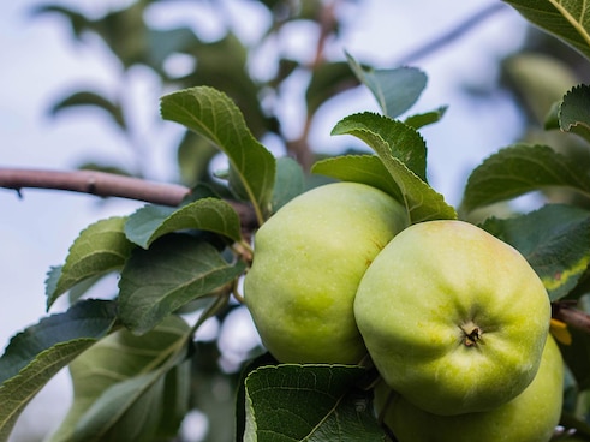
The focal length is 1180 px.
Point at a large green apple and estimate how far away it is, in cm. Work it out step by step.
Position in the image: (453, 317)
Edge pixels: (388, 245), (518, 392)
Apparent span = sqrt((518 - 388)**2 + (392 - 245)**2) = 196 px
Physical span ~ 6.6 cm
Depth = focal length * physical span / apparent span = 1180 * 6.6 / 196 = 39.7 cm
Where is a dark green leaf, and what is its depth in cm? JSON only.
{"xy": [117, 398], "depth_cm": 55.1}
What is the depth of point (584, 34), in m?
0.46
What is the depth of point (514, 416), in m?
0.43
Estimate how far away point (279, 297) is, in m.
0.42
